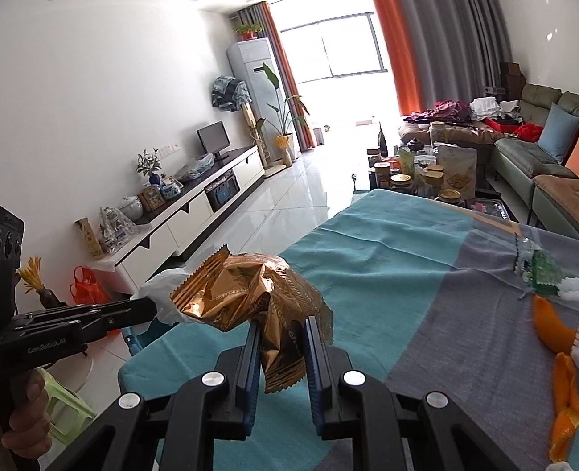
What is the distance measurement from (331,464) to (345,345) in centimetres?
9.1

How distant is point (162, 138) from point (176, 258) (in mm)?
1039

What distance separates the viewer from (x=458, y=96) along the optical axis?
2.482 metres

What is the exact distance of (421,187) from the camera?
0.890m

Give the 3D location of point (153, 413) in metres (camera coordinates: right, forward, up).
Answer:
(-0.040, 0.060, -0.051)

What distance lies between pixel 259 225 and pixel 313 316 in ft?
6.266

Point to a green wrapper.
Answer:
(541, 271)

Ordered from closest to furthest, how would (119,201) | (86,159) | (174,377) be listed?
1. (174,377)
2. (86,159)
3. (119,201)

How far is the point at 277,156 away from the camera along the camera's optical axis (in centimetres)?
319.0

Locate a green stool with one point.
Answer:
(64, 402)

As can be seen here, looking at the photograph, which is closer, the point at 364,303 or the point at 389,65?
the point at 364,303

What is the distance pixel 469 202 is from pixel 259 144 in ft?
8.165

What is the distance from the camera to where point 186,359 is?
8.16 inches

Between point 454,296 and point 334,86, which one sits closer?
point 454,296

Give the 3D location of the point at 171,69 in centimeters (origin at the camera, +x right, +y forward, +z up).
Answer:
(-106.7, 204.0, 157.9)

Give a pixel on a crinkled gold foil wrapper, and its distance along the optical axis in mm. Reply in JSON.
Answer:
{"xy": [252, 293], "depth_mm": 122}

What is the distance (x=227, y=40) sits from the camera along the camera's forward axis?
9.124 ft

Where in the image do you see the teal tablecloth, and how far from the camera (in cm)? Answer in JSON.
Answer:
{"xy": [390, 237], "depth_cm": 29.3}

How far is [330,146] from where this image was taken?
354.2 centimetres

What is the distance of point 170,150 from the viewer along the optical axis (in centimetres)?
208.1

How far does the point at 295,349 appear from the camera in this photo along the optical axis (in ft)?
0.348
